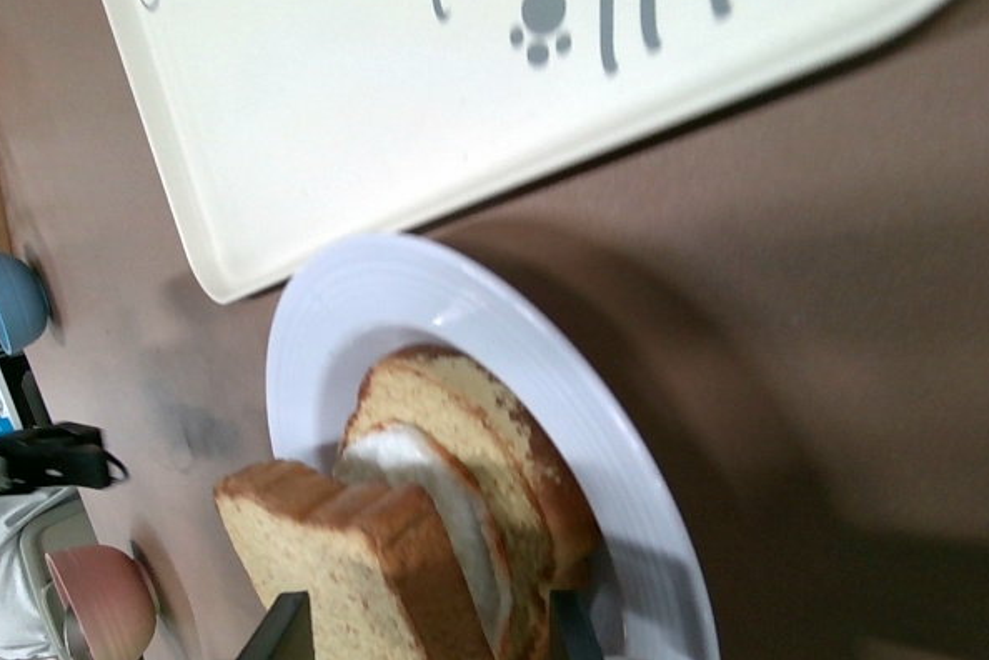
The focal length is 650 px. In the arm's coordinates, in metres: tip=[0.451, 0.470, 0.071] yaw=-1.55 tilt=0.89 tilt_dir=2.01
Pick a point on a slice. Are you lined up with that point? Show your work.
Slice: at (403, 650)
Spot straight below the gripper: (441, 609)
Gap right in the picture ≈ -0.009 m
Gap up in the picture ≈ -0.017 m
Picture right, in the arm's axes = (cos(yaw), sin(yaw)) = (cos(-1.55), sin(-1.55)) = (0.021, -1.000)
Picture up, in the arm's axes = (-sin(yaw), cos(yaw)) = (1.000, 0.021)
Move = gap right · picture right + gap up · picture up = -0.009 · (0.021, -1.000) + (-0.017) · (1.000, 0.021) = (-0.017, 0.009) m
New position = tip + move = (0.451, 0.470) + (-0.017, 0.009) = (0.434, 0.479) m
Distance to move = √((-0.017)² + 0.009²) = 0.019 m
Lined up (within 0.02 m)? 0.019 < 0.02, so yes
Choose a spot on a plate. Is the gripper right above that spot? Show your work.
Plate: at (373, 295)
Spot straight below the gripper: (441, 609)
Gap right in the picture ≈ -0.074 m
Gap up in the picture ≈ 0.061 m
Picture right, in the arm's axes = (cos(yaw), sin(yaw)) = (cos(-1.55), sin(-1.55)) = (0.021, -1.000)
Picture up, in the arm's axes = (-sin(yaw), cos(yaw)) = (1.000, 0.021)
Move = gap right · picture right + gap up · picture up = -0.074 · (0.021, -1.000) + 0.061 · (1.000, 0.021) = (0.059, 0.075) m
New position = tip + move = (0.451, 0.470) + (0.059, 0.075) = (0.510, 0.545) m
Distance to move = √(0.059² + 0.075²) = 0.095 m
Lined up (within 0.02 m)? 0.095 ≥ 0.02, so no
